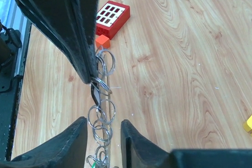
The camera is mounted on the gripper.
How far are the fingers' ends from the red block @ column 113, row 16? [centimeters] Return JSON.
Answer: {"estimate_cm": 39.5}
